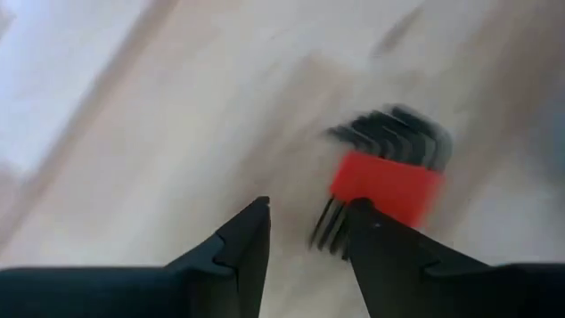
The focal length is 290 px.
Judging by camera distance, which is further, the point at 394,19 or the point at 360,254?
the point at 394,19

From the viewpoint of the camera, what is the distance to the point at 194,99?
117 mm

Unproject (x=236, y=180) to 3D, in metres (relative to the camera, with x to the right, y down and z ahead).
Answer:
(-0.018, 0.009, 0.116)

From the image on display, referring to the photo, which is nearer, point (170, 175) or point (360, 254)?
point (360, 254)

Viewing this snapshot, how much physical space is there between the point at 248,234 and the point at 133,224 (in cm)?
6.5

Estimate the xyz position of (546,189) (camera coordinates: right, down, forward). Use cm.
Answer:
(10.6, 1.2, 11.4)

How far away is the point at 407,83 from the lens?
0.116 metres

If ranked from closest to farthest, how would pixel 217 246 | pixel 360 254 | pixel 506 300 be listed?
pixel 506 300 → pixel 217 246 → pixel 360 254

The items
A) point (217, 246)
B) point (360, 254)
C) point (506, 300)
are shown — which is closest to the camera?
point (506, 300)

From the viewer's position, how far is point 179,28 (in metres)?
0.119

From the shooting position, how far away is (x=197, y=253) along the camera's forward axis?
0.204 feet

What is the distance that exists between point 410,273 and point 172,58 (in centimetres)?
11.3

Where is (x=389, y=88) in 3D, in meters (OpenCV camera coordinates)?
(0.043, -0.028, 0.116)

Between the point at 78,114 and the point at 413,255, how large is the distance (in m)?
0.130

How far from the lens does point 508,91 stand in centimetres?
11.7

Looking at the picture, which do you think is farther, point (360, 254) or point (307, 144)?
point (307, 144)

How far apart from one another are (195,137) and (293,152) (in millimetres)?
40

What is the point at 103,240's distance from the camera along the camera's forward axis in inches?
4.38

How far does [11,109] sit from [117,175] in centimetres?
5.2

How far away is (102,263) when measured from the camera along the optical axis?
111mm

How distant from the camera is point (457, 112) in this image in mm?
116

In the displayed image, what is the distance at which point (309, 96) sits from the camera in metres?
0.117

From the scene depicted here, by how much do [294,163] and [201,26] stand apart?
68mm
